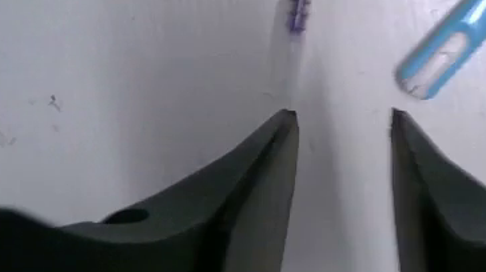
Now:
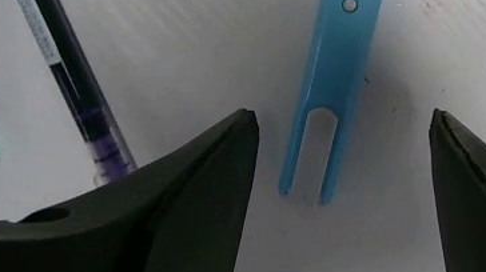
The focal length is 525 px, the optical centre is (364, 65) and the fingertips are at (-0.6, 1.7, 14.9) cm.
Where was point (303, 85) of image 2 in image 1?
[460, 13]
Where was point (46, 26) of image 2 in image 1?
out of view
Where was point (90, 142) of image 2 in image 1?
out of view
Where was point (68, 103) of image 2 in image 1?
out of view
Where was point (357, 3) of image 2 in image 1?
out of view
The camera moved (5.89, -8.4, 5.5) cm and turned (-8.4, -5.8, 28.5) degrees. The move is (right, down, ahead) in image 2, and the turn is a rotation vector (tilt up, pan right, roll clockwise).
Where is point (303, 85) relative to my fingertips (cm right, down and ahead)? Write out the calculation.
Match in image 1: (460, 13)
Lens distortion: small
With the camera's turn undone = (460, 13) rotated by (8.4, 5.8, -28.5) degrees = (460, -121)
Disparity in y = -121 - 85 = -206 px
Pixels from centre = -121 - 65 = -186 px
Depth = (focal length · move down - pixels from centre · move ahead) / disparity = (525 · (-8.4) - (-186) · 5.5) / (-206) = (-4410 - (-1023)) / (-206) = -3387 / (-206) = 16.4 cm
Right of the camera = (x - centre x) · depth / focal length = (303 - 364) · 16.4 / 525 = -1.9 cm
Down from the camera = (y - centre y) · depth / focal length = (85 - 65) · 16.4 / 525 = 0.6 cm
Offset = (right, down, depth) - fingertips = (-1.9, 0.6, 16.4) - (-0.6, 1.7, 14.9) = (-1.3, -1.1, 1.5) cm
Between the fingers? no
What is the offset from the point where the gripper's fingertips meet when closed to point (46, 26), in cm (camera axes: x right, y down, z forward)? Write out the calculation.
Match in image 1: out of view, so can't triangulate
Depth ≈ 15.9 cm
Right of the camera ≈ -9.8 cm
Down from the camera ≈ -1.2 cm
Offset = (right, down, depth) - fingertips = (-9.8, -1.2, 15.9) - (-0.6, 1.7, 14.9) = (-9.2, -2.9, 1.0) cm
Between the fingers? no
